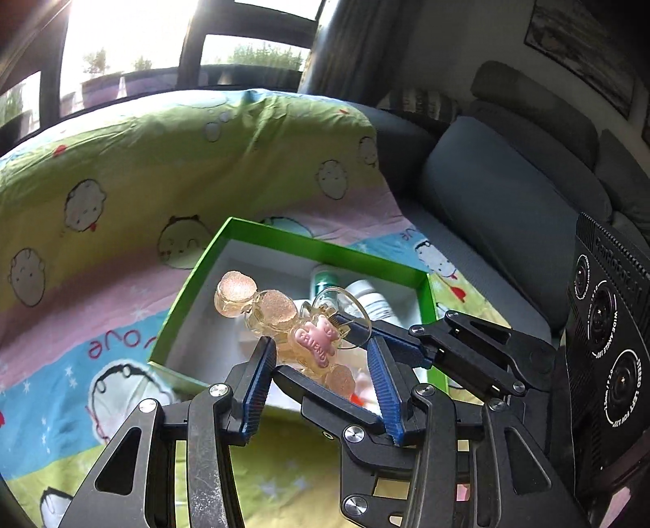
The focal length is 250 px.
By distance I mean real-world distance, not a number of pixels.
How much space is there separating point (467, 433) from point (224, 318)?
273 millimetres

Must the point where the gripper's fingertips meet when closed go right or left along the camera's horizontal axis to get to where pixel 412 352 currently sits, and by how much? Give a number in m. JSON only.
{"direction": "right", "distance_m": 0.046}

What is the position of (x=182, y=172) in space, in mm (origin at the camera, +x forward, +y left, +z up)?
(310, 211, 158)

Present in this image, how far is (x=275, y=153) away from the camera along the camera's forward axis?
1.297 feet

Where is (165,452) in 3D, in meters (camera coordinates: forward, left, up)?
(0.055, 0.052, -0.058)

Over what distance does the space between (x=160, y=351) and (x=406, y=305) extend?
12.06 inches

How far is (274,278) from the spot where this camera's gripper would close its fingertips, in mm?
217

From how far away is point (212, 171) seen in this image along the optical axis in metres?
0.343

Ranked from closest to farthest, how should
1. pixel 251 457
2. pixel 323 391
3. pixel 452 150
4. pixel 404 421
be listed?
1. pixel 404 421
2. pixel 323 391
3. pixel 251 457
4. pixel 452 150

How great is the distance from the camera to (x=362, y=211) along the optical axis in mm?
510

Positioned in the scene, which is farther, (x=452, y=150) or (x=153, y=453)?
(x=452, y=150)

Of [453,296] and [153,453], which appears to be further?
[453,296]

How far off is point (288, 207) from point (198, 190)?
16.5 centimetres

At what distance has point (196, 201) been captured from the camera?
1.128ft

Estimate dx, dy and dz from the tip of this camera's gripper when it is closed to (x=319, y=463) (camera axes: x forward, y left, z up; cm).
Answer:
(6.6, 0.3, -14.7)

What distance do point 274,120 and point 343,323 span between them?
409 mm

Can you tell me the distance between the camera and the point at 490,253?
60.4 cm

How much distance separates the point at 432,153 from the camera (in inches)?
26.76

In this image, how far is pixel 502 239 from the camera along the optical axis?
0.567 metres

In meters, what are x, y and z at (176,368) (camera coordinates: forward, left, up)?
(0.212, 0.149, -0.093)

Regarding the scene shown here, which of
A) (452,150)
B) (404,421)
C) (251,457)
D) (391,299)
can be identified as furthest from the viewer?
(452,150)

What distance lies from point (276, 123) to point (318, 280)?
0.298 meters

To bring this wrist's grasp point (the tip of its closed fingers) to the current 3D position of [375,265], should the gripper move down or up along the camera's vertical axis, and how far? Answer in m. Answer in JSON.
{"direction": "up", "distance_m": 0.051}

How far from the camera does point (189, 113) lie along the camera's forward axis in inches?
11.71

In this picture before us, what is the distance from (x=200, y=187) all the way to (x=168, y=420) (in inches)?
14.30

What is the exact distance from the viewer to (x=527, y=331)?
44.9cm

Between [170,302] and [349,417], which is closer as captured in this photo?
[349,417]
